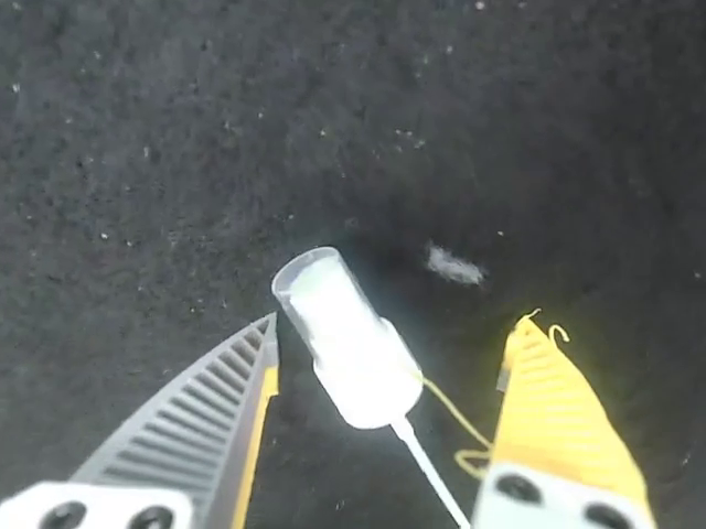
- How far is it from pixel (102, 40) over to the bench at (167, 132)? Measure in cm. A rough figure will do.
- 2cm
- How far is it from pixel (20, 114) over to pixel (95, 370)?
1: 8cm
2: 4cm
- 1
- How far is it from pixel (402, 50) over to pixel (28, 360)?
1: 7cm
2: 14cm
- 2
- How far is it from pixel (297, 258) over to pixel (268, 501)?
1: 11cm
2: 5cm
3: 2cm
- 1
